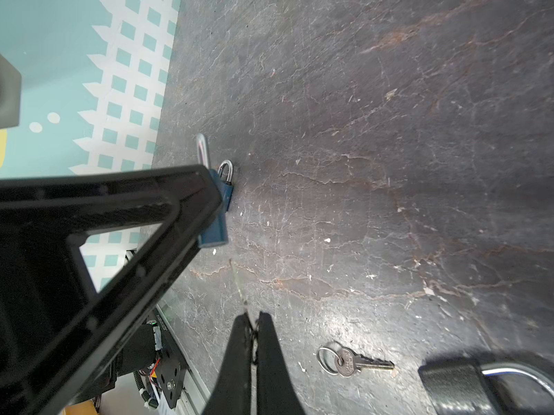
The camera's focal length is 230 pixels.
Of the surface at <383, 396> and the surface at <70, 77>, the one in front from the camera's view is the surface at <383, 396>.
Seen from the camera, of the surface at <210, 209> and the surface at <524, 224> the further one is the surface at <524, 224>.
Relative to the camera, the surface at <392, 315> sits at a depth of 16.3 centimetres.
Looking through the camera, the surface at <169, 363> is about 35.0 centimetres away.
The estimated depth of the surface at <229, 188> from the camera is 28.9 centimetres.
